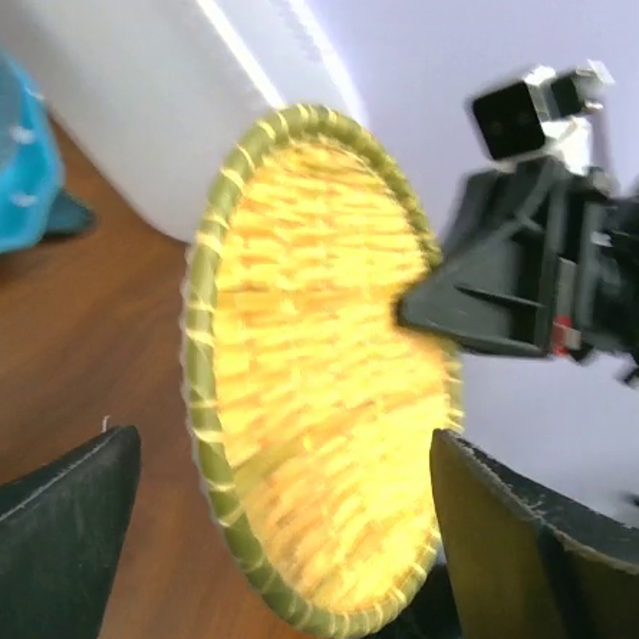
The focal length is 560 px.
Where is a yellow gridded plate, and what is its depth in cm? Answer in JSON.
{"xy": [316, 401], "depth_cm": 18.9}
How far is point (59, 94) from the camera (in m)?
0.377
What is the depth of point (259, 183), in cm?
16.2
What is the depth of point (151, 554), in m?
0.296
